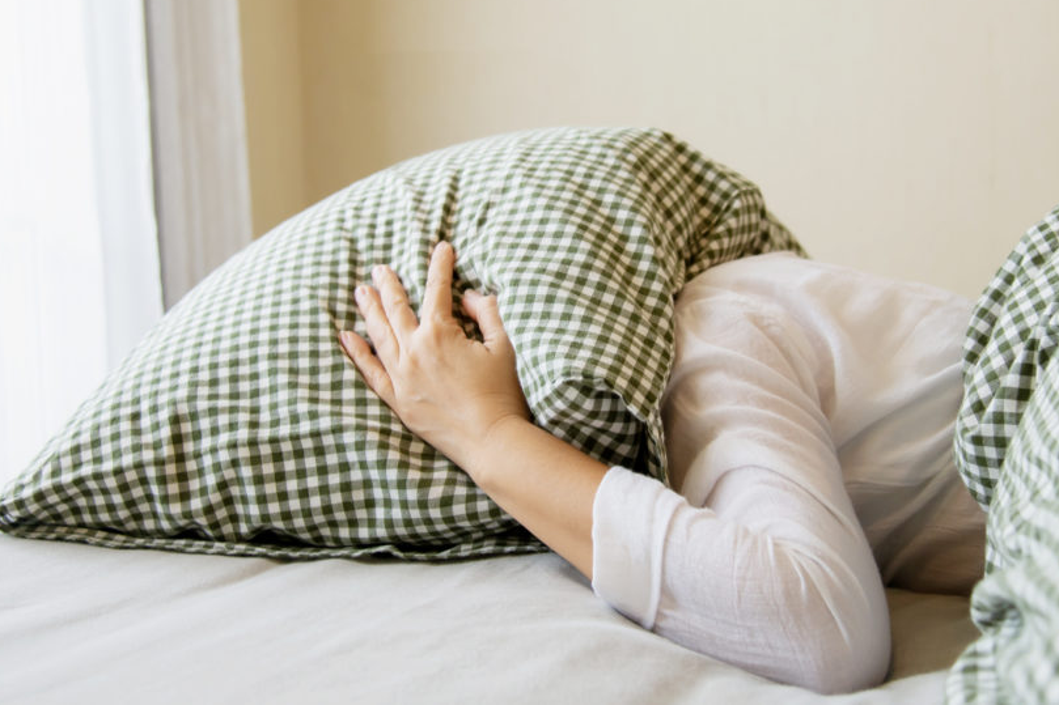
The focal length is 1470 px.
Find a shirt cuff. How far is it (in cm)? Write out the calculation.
Location: (631, 542)
Edges: (630, 616), (631, 472)
Size in the image = sqrt((631 - 630)^2 + (616 - 472)^2) = 144 px
Actual size ≈ 9.7 cm
Distance from the camera = focal length * actual size / size in the image = 1470 * 9.7 / 144 = 99.0 cm
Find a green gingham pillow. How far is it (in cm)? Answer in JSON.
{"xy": [310, 416], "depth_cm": 107.7}
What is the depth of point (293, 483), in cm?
107.3
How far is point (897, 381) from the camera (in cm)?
110.6
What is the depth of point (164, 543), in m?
1.104
